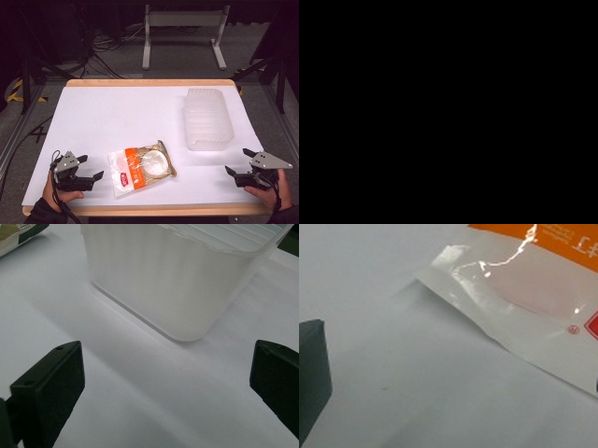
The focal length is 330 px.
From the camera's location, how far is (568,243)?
17.7 centimetres

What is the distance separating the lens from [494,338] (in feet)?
0.511

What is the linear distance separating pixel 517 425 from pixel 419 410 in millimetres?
39

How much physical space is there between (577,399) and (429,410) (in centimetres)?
6.3

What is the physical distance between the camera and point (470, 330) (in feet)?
0.519

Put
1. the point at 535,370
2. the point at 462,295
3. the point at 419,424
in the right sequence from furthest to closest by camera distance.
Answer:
the point at 462,295 → the point at 535,370 → the point at 419,424

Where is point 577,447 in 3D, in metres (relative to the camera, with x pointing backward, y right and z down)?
(-0.128, 0.050, 0.043)

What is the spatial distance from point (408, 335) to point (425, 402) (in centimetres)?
3.5

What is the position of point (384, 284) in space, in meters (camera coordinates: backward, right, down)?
(-0.170, -0.033, -0.026)

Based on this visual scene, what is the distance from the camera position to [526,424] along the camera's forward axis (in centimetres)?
13.2

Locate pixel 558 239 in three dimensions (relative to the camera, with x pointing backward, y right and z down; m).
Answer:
(-0.178, 0.058, -0.050)

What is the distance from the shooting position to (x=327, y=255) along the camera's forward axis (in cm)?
17.9

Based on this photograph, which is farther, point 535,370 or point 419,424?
point 535,370

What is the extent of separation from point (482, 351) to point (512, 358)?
14mm

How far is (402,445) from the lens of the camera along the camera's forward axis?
0.400 feet

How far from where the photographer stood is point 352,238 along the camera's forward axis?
190mm

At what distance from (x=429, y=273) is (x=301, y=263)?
0.068 meters

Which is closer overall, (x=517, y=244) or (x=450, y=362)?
(x=450, y=362)

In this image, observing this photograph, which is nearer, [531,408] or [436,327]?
[531,408]

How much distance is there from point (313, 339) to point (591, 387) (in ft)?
0.375

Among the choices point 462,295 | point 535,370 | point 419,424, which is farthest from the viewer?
point 462,295

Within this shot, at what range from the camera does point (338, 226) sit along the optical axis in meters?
0.195

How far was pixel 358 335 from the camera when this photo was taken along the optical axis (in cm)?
15.0
